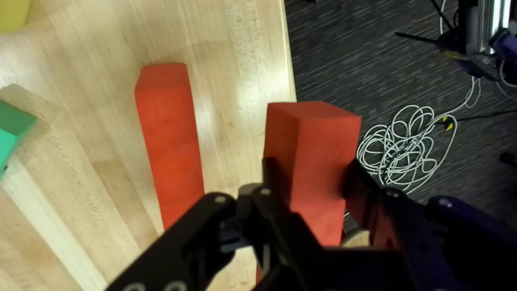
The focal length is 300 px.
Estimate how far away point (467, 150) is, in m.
1.855
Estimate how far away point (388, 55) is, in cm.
142.0
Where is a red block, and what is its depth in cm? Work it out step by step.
Position in the image: (319, 161)
Opposite edges: (263, 163), (344, 177)
Apparent size = sqrt((344 - 263)**2 + (177 - 163)**2) = 82 px
Real size ~ 4.4 cm
Depth = focal length * real size / apparent size = 300 * 4.4 / 82 = 16.1 cm
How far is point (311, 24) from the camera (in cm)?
125.7
